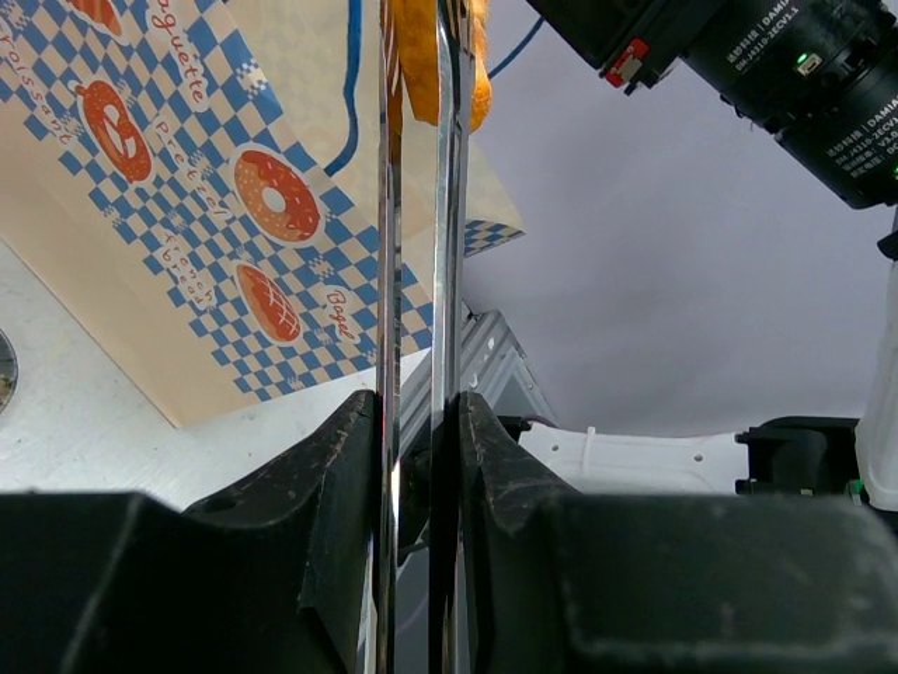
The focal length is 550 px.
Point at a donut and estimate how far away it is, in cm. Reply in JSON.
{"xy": [275, 195], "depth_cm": 25.2}
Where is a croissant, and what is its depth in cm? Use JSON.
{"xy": [418, 66], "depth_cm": 12.3}
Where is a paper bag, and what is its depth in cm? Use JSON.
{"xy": [170, 202], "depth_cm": 29.5}
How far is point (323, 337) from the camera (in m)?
0.310
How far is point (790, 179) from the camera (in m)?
0.548
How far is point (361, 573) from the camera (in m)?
0.116
